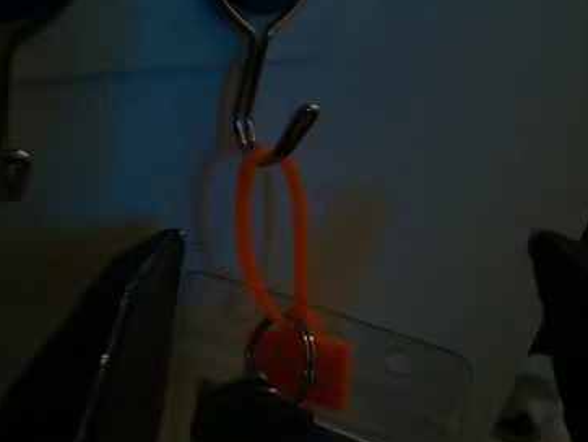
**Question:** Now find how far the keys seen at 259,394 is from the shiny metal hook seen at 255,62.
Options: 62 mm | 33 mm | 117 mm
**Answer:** 62 mm

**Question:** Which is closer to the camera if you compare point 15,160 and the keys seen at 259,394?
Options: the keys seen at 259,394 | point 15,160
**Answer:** point 15,160

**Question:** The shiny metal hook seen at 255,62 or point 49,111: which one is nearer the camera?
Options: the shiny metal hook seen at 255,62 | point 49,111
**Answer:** point 49,111

